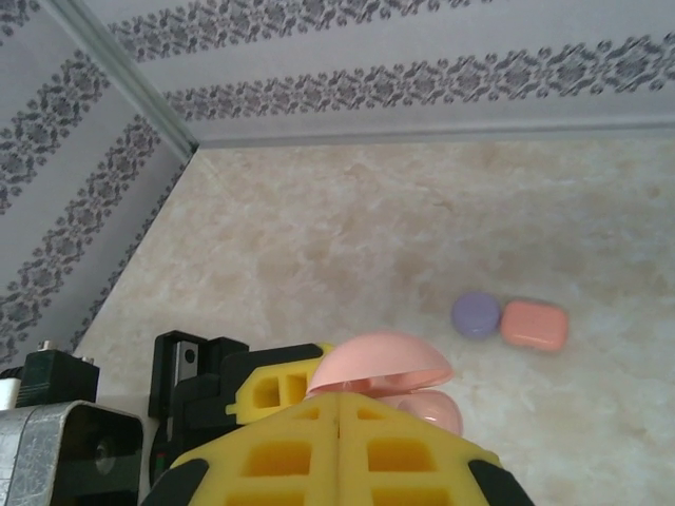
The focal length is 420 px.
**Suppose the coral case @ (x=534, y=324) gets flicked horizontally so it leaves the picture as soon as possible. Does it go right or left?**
right

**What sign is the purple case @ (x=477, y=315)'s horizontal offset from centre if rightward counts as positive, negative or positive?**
positive

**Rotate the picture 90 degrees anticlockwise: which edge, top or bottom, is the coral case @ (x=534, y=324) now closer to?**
top

